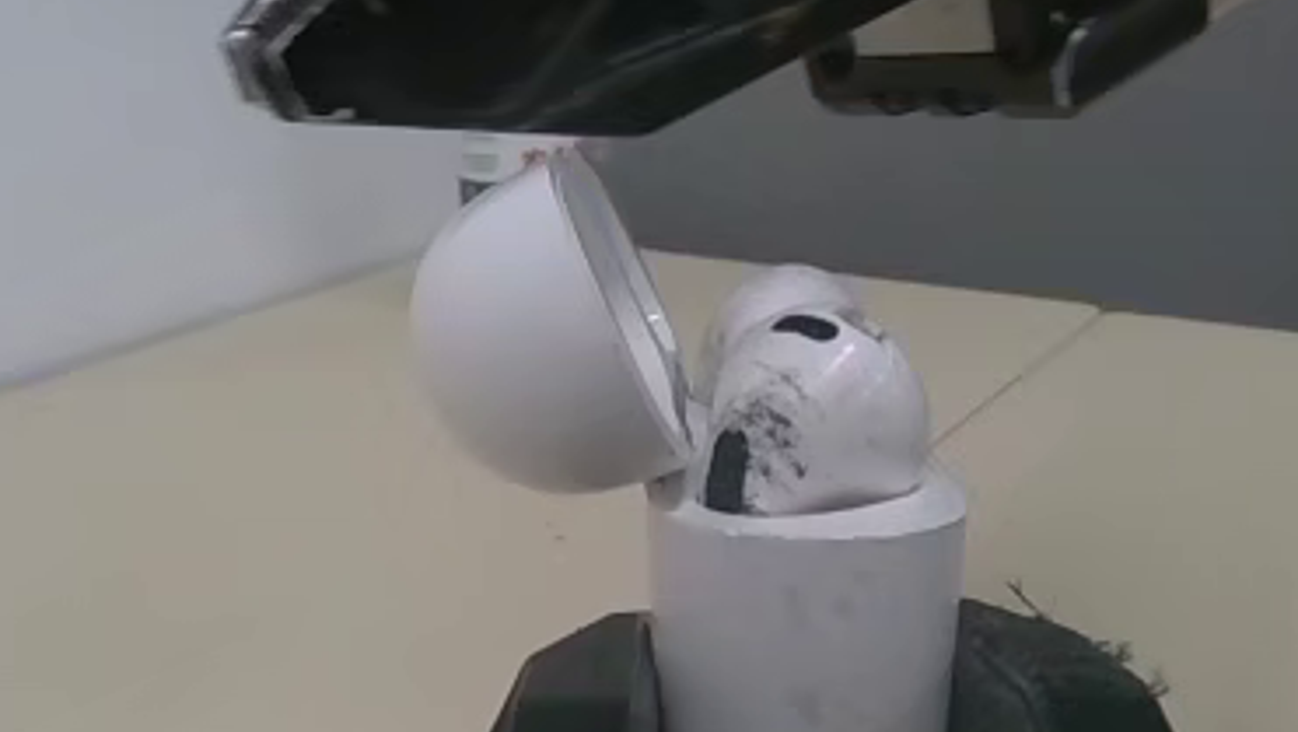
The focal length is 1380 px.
how wide would u say the earbud @ (813, 401) is
Measure in m. Answer: 0.013 m.
